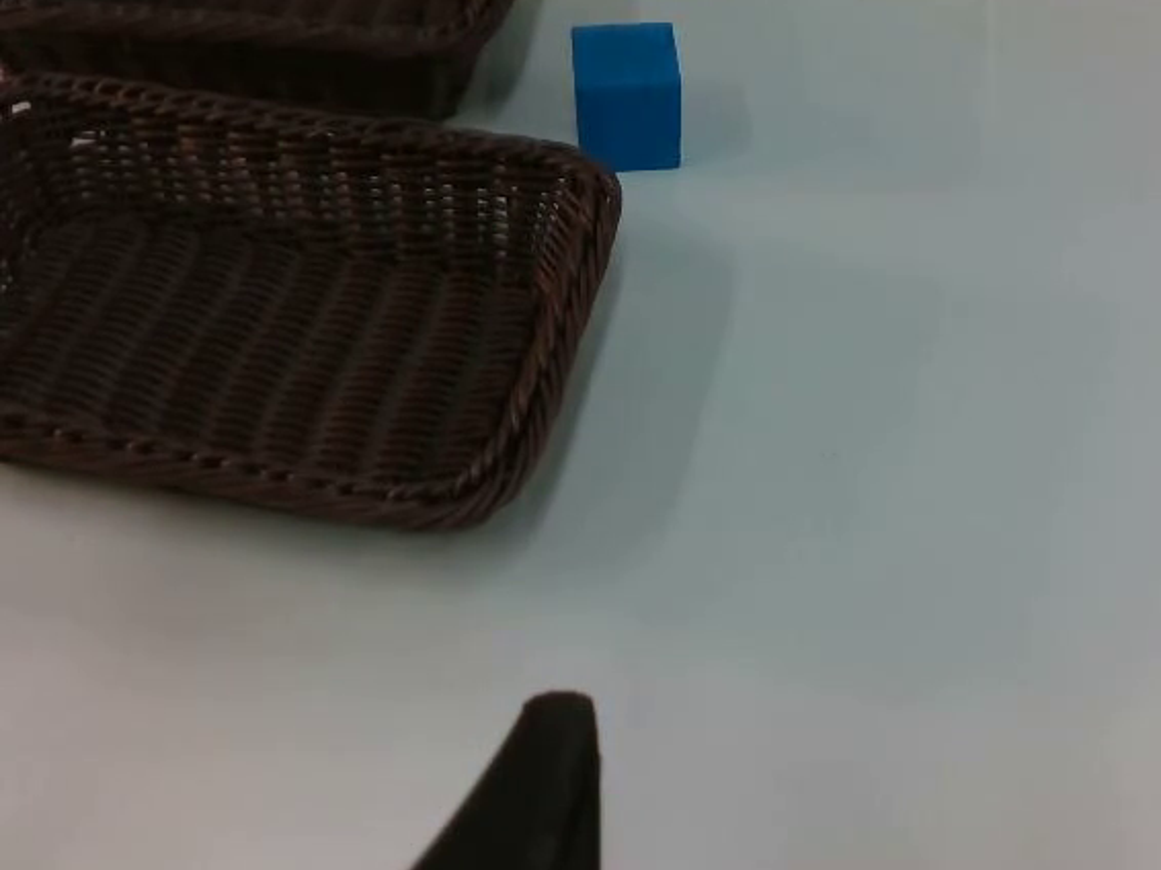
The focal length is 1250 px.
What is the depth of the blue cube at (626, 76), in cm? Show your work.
Real size ≈ 6.6 cm
Edge pixels: (624, 26), (631, 169)
Apparent size = √((631 - 624)² + (169 - 26)²) = 143 px
Distance from the camera = focal length × real size / apparent size = 1250 × 6.6 / 143 = 57.7 cm
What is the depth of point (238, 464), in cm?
41.8
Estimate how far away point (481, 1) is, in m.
0.580
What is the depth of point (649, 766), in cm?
40.7
